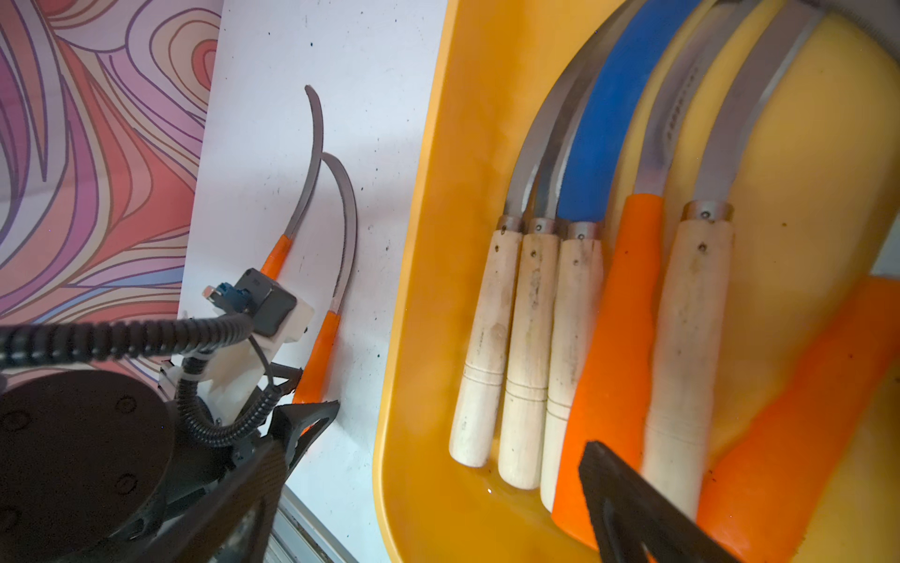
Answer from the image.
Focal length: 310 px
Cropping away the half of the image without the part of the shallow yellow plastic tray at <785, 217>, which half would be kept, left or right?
right
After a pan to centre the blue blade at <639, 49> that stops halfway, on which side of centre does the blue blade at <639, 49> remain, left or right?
right
